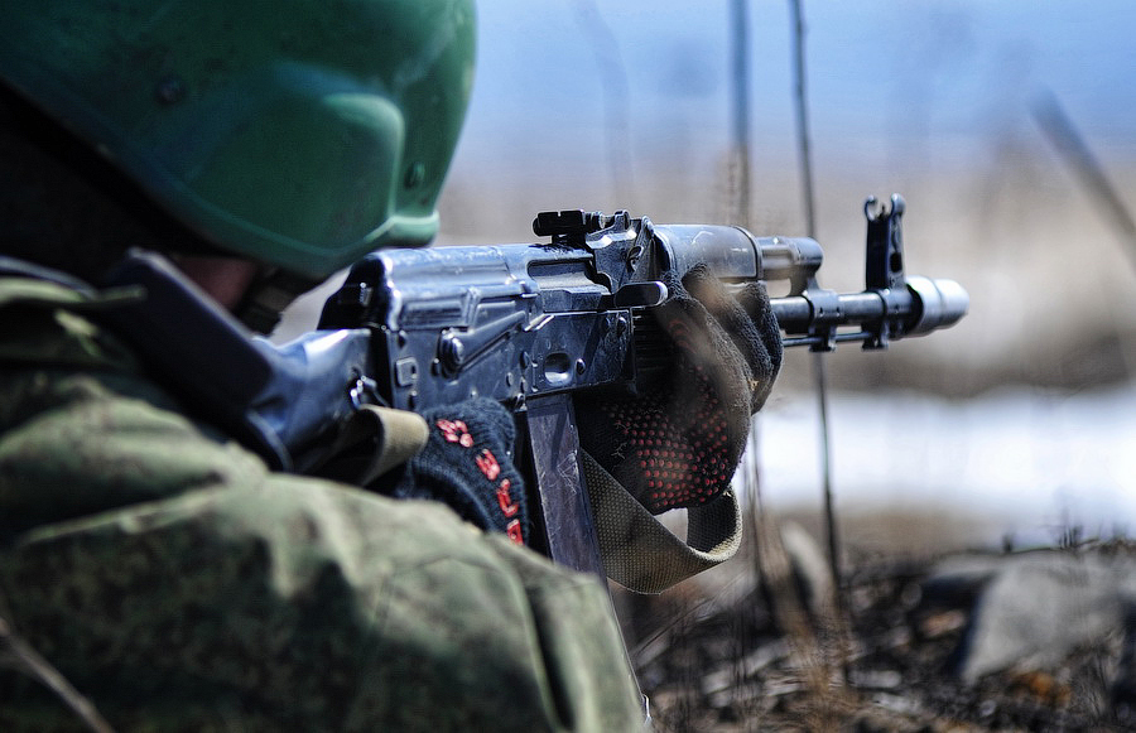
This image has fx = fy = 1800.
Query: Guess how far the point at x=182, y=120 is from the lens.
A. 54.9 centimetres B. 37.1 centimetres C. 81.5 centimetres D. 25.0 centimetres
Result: C
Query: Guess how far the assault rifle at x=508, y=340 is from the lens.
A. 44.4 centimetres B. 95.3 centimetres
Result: B
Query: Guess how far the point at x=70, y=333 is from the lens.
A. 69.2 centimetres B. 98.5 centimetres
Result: A
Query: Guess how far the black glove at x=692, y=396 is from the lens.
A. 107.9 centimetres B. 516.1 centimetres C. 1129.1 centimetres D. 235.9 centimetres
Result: A
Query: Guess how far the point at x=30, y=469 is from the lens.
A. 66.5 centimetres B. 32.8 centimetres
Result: A
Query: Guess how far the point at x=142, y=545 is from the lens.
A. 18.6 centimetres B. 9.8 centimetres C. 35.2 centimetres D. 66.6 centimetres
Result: D
